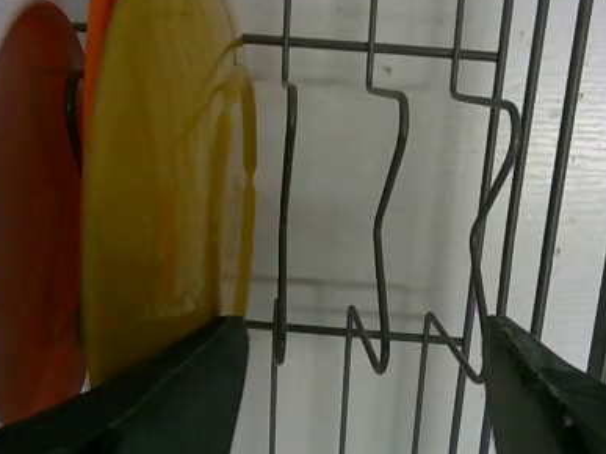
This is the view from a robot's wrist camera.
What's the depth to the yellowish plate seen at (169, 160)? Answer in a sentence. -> It's roughly 0.124 metres from the lens.
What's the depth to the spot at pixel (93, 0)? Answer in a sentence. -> It's roughly 0.133 metres from the lens.
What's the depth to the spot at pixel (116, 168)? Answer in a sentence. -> It's roughly 0.118 metres from the lens.
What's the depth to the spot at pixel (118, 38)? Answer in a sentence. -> It's roughly 0.120 metres from the lens.
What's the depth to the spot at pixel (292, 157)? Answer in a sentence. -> It's roughly 0.248 metres from the lens.
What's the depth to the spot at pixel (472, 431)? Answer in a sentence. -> It's roughly 0.261 metres from the lens.
